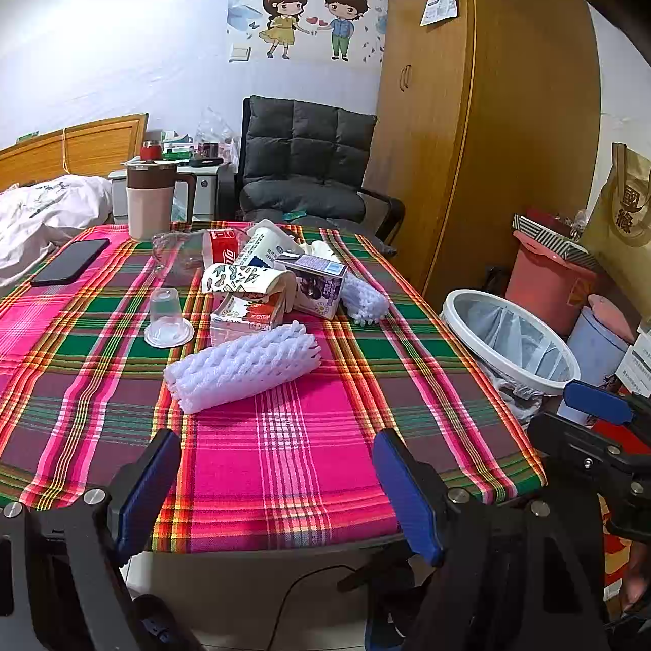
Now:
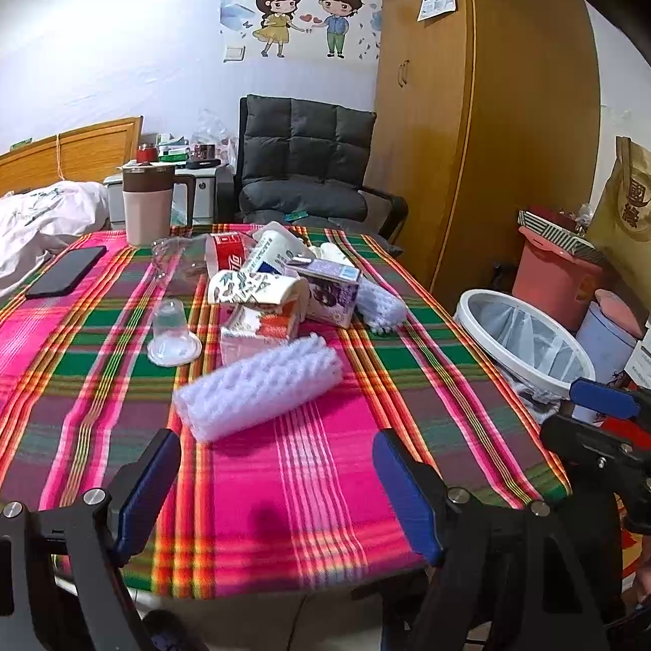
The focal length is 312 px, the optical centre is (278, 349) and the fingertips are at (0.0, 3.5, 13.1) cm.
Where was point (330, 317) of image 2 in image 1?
[316, 308]
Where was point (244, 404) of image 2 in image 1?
[227, 380]
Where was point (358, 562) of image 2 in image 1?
[323, 526]
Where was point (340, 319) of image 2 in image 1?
[325, 310]
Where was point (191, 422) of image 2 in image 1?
[180, 395]
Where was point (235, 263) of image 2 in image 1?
[229, 257]
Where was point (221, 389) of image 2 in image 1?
[207, 366]
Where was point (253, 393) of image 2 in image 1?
[235, 371]
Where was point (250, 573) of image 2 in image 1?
[223, 530]
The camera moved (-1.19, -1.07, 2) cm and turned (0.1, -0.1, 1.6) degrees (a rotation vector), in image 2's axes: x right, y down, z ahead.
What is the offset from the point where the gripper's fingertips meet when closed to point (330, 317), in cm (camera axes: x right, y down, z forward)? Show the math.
Match in image 1: (316, 308)
Lens distortion: small
With the camera's turn undone = (316, 308) rotated by (-0.1, 0.1, -1.6) degrees = (315, 307)
Parallax in x = 315 - 330 = -15 px
Pixels from centre = 315 - 278 = 37 px
Depth = (focal length × move right - pixels from centre × move ahead) / parallax = (312 × (-1.19) - 37 × 2) / (-15) = (-371.28 - 74) / (-15) = -445.28 / (-15) = 29.7 cm
Right of the camera = (x - centre x) × depth / focal length = (330 - 278) × 29.7 / 312 = 4.9 cm
Down from the camera = (y - centre y) × depth / focal length = (317 - 349) × 29.7 / 312 = -3.0 cm
From the fingertips = (right, down, depth) - fingertips = (4.9, -3.0, 29.7) - (0.0, 3.5, 13.1) = (4.9, -6.5, 16.6) cm
Is that point where the fingertips would close? no
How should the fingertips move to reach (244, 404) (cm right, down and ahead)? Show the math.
Match in image 1: (227, 380)
Lens distortion: small
With the camera's turn undone = (227, 380) rotated by (-0.1, 0.1, -1.6) degrees = (228, 382)
Parallax in y = 382 - 404 = -22 px
Pixels from centre = 382 - 349 = 33 px
Depth = (focal length × move down - pixels from centre × move ahead) / parallax = (312 × (-1.07) - 33 × 2) / (-22) = (-333.84 - 66) / (-22) = -399.84 / (-22) = 18.2 cm
Right of the camera = (x - centre x) × depth / focal length = (244 - 278) × 18.2 / 312 = -2.0 cm
Down from the camera = (y - centre y) × depth / focal length = (404 - 349) × 18.2 / 312 = 3.2 cm
From the fingertips = (right, down, depth) - fingertips = (-2.0, 3.2, 18.2) - (0.0, 3.5, 13.1) = (-2.0, -0.3, 5.1) cm
Is that point where the fingertips would close? no
